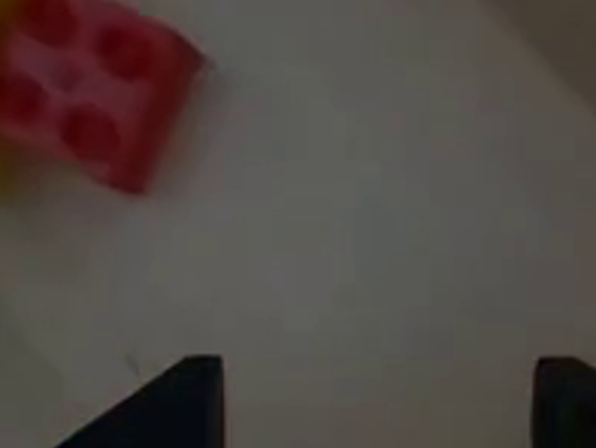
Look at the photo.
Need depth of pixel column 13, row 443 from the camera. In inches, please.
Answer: 7.8 inches
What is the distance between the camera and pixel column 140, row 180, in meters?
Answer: 0.193 meters
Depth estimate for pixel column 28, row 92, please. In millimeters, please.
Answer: 184 millimeters
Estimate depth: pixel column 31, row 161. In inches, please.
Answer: 8.0 inches
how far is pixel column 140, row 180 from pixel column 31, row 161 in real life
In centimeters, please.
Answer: 2.6 centimeters
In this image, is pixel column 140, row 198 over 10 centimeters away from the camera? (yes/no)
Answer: Yes
